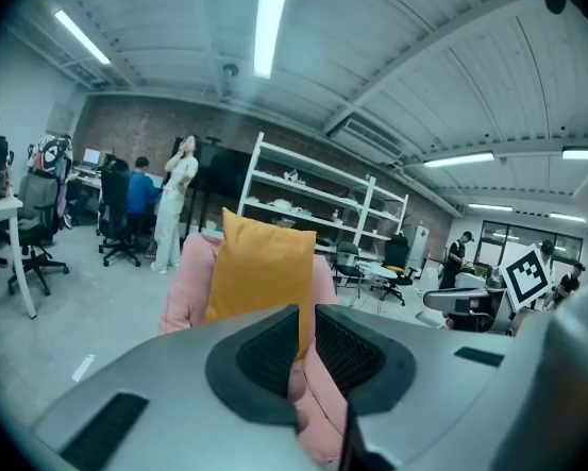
Operator: Could you figure out which of the point at x=352, y=138 and the point at x=230, y=224 is farther away?
A) the point at x=352, y=138
B) the point at x=230, y=224
Robot: A
Operator: What is the Euclidean distance between the point at x=230, y=224 and the point at x=335, y=132?
A) 9.4 feet
B) 4.7 feet
Robot: A
Operator: Report the depth value at the point at x=405, y=316.
A) 12.8 feet
B) 3.1 feet
C) 6.3 feet
D) 1.5 feet
Robot: C
Operator: how far away is the point at x=409, y=128 from the camera in this shot
A) 6.2 feet
B) 3.3 feet
C) 11.8 feet
Robot: A
Operator: What is the depth value of the point at x=335, y=132?
A) 8.2 feet
B) 13.9 feet
Robot: A
Operator: What depth does the camera see the point at x=349, y=268 at?
A) 8.1 feet
B) 14.1 feet
C) 24.7 feet
D) 4.6 feet
Robot: A
Operator: How far from the camera would you say the point at x=376, y=255 is?
A) 10.7 feet
B) 19.1 feet
Robot: A
Operator: What's the length of the vector from the point at x=352, y=138 to the point at x=376, y=255?
A) 16.0 feet
B) 8.1 feet
Robot: B
